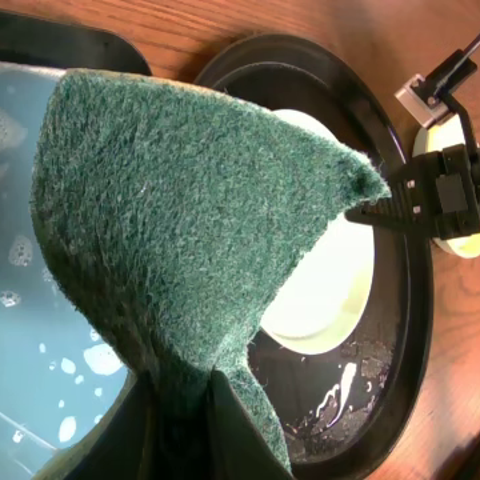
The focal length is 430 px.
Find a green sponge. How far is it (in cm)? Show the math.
Location: (191, 191)
Endpoints: (137, 372), (235, 100)
Span in the image = √((235 - 137)² + (372 - 100)²) = 289 px
Physical span ≈ 5.8 cm
Depth = focal length × physical span / span in the image = 430 × 5.8 / 289 = 8.6 cm
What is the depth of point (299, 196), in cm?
8.9
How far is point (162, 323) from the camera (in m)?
0.084
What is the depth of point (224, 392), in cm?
7.9
